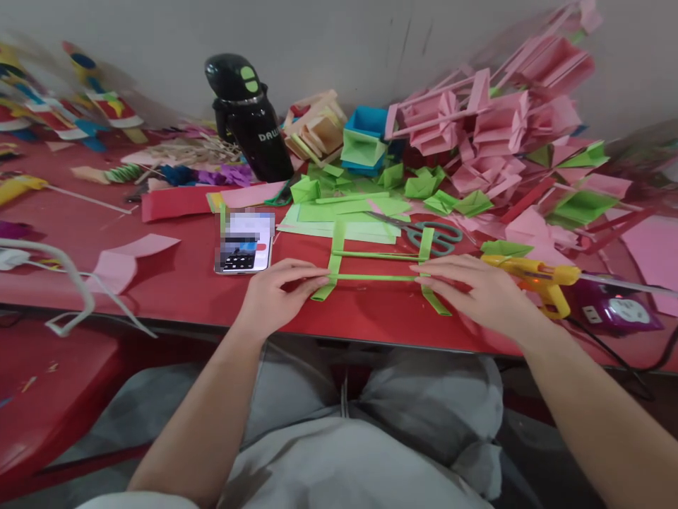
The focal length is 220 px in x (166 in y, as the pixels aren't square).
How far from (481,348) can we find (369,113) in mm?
532

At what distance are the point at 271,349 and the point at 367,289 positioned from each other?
259 mm

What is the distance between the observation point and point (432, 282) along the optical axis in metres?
0.260

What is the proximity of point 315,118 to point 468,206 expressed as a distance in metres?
0.375

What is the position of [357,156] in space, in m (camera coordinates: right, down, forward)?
(0.037, -0.258, 0.436)

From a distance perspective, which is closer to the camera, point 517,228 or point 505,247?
point 505,247

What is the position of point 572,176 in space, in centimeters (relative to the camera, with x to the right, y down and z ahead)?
(40.6, -18.1, 37.2)

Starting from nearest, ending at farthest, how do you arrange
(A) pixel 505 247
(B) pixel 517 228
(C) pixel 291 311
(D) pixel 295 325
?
(C) pixel 291 311, (D) pixel 295 325, (A) pixel 505 247, (B) pixel 517 228

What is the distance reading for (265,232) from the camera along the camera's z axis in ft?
1.228

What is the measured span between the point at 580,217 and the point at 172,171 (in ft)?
2.478

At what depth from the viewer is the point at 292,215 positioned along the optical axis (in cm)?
42.2

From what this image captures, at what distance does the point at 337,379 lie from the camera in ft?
1.424

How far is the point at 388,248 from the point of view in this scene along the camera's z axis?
368 millimetres

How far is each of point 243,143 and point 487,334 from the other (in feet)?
1.807

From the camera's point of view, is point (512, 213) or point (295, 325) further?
point (512, 213)

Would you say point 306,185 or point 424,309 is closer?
point 424,309

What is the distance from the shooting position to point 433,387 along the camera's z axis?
0.346m

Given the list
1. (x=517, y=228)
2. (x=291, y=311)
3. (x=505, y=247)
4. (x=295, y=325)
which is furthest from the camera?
(x=517, y=228)

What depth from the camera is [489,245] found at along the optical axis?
1.138 feet

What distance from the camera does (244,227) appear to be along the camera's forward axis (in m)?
0.384

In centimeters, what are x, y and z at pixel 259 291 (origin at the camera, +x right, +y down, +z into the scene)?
(-8.9, 5.5, 25.3)

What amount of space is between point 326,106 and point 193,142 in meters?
0.369

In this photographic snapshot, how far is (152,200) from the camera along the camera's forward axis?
1.391ft
